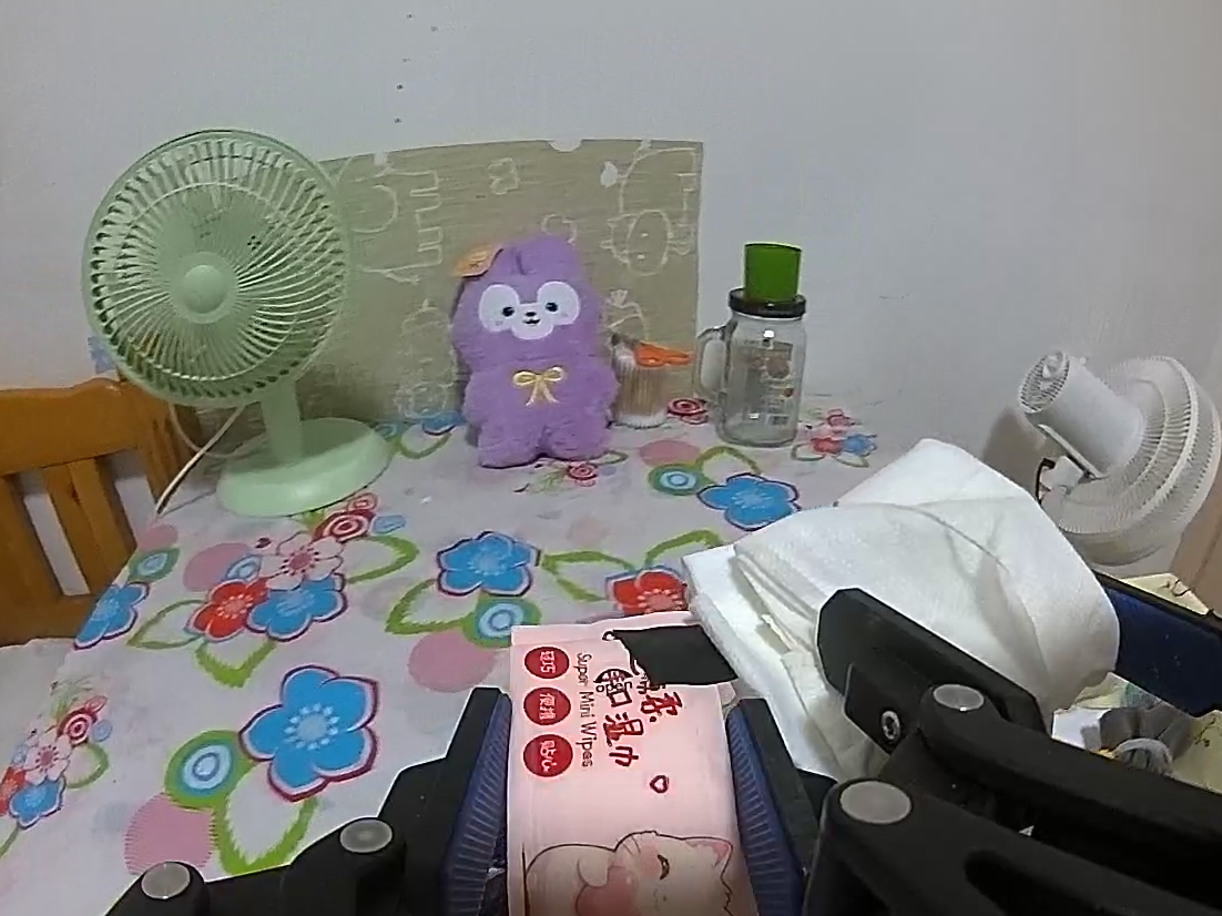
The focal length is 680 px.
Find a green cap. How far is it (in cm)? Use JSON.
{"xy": [770, 267], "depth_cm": 56.2}
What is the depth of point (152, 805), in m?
0.283
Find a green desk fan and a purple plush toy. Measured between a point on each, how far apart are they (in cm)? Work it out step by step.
Green desk fan: at (215, 257), depth ≈ 38.2 cm
Purple plush toy: at (541, 387), depth ≈ 58.2 cm
Offset in the image plane ≈ 21.9 cm
Depth offset = 58.2 − 38.2 = 20.0 cm
Distance = √(offset in the image plane² + depth offset²) = √(21.9² + 20.0²) = 29.7 cm
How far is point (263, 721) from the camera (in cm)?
34.3
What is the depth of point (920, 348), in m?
0.769
